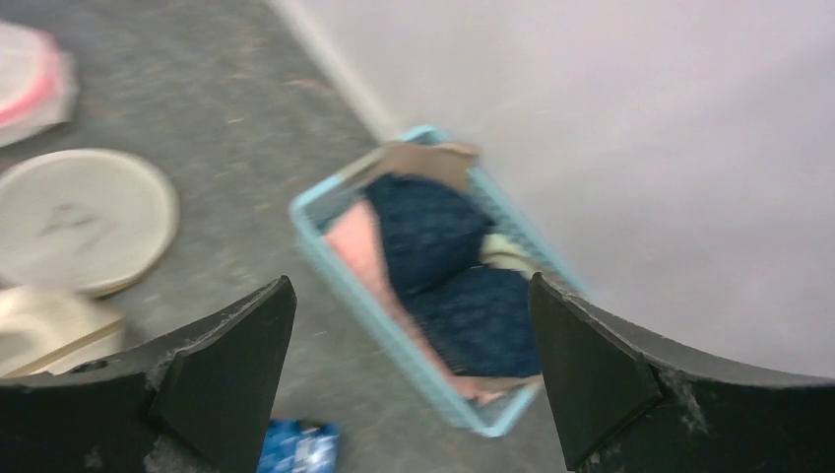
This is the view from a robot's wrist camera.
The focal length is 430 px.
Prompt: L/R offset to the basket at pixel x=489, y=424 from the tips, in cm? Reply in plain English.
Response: The left/right displacement of the basket at pixel x=489, y=424 relative to the tool tip is 7.1 cm right.

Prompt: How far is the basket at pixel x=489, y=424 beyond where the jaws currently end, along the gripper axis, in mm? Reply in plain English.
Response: Moving straight along its axis, the tool tip reaches the level of the basket at pixel x=489, y=424 after 34 mm.

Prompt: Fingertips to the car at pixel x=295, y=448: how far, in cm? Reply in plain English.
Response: The distance separating the car at pixel x=295, y=448 from the fingertips is 29.6 cm.

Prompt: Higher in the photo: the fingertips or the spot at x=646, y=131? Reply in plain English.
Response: The spot at x=646, y=131 is higher in the photo.

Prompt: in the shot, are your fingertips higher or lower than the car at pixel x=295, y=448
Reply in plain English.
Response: In the shot, the fingertips appear higher than the car at pixel x=295, y=448.

